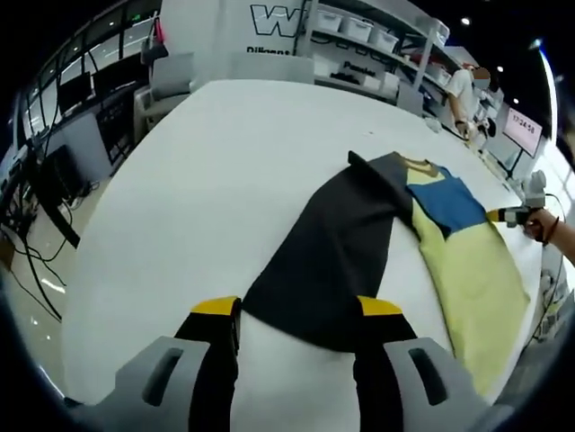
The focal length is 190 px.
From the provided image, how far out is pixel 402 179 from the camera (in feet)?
0.835

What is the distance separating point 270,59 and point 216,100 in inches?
22.58

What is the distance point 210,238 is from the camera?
0.511 ft

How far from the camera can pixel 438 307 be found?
0.130m

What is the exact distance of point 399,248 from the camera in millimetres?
176

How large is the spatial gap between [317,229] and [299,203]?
48mm

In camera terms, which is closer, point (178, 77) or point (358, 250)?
point (358, 250)

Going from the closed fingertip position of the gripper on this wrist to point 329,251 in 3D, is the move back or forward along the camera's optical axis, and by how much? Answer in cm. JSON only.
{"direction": "forward", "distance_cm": 2.4}

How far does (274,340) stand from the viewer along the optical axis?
0.110m

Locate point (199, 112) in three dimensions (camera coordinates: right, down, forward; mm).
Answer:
(-211, -238, 355)

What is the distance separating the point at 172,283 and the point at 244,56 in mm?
1033

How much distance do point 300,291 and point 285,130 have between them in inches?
11.08

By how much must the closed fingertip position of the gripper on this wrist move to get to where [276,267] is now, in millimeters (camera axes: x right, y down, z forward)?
(-9, -11, 18)

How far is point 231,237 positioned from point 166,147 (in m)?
0.215

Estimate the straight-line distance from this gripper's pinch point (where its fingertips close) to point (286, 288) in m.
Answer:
0.008

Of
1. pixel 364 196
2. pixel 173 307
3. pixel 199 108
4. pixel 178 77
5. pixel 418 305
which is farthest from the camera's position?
pixel 178 77

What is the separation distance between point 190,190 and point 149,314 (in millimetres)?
137

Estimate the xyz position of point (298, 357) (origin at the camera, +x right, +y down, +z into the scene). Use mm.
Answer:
(5, 95, 103)

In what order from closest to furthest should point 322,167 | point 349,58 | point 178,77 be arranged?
point 322,167 < point 178,77 < point 349,58

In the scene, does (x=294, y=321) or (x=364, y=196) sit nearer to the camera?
(x=294, y=321)

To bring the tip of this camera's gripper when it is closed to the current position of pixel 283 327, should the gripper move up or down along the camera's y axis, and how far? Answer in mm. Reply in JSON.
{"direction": "down", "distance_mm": 26}

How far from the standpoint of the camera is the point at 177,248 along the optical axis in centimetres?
14.2

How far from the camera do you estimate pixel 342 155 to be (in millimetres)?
286

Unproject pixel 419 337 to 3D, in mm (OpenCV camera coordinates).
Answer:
(110, 104, 112)

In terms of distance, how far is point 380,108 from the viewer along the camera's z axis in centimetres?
67.5

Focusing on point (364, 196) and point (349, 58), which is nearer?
point (364, 196)

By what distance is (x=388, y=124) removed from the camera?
1.647 ft
